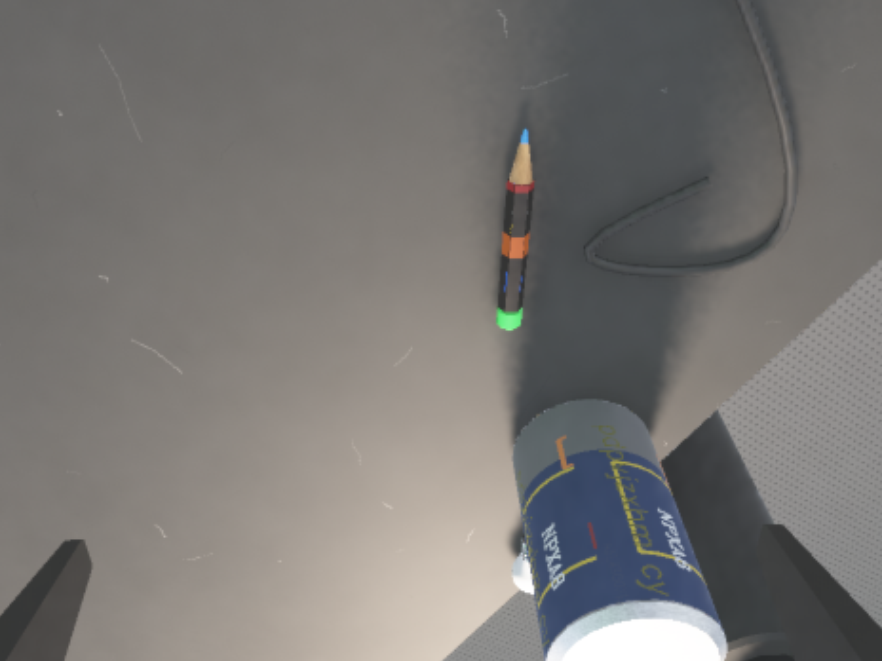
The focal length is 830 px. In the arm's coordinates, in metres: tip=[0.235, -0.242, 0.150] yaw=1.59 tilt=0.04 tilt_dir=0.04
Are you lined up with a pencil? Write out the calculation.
Pencil: at (516, 238)
Spot straight below the gripper: (410, 102)
Offset right in the image ≈ 0.040 m
Offset up in the image ≈ -0.052 m
Image right, in the arm's axes = (cos(yaw), sin(yaw)) = (cos(1.59), sin(1.59)) = (-0.019, 1.000)
Image up, in the arm's axes = (-sin(yaw), cos(yaw)) = (-1.000, -0.019)
Move = offset right × image right + offset up × image up = 0.040 × (-0.019, 1.000) + (-0.052) × (-1.000, -0.019) = (0.051, 0.041) m
Goal = tip + move = (0.235, -0.242) + (0.051, 0.041) = (0.286, -0.201) m
Length of the move = √(0.051² + 0.041²) = 0.065 m
Lined up (within 0.02 m)? 0.065 ≥ 0.02, so no
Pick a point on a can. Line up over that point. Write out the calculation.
Can: at (613, 563)
Spot straight below the gripper: (410, 102)
Offset right in the image ≈ 0.069 m
Offset up in the image ≈ -0.139 m
Image right, in the arm's axes = (cos(yaw), sin(yaw)) = (cos(1.59), sin(1.59)) = (-0.019, 1.000)
Image up, in the arm's axes = (-sin(yaw), cos(yaw)) = (-1.000, -0.019)
Move = offset right × image right + offset up × image up = 0.069 × (-0.019, 1.000) + (-0.139) × (-1.000, -0.019) = (0.138, 0.072) m
Goal = tip + move = (0.235, -0.242) + (0.138, 0.072) = (0.373, -0.170) m
Length of the move = √(0.138² + 0.072²) = 0.156 m
Lined up already (within 0.02 m)? 0.156 ≥ 0.02, so no
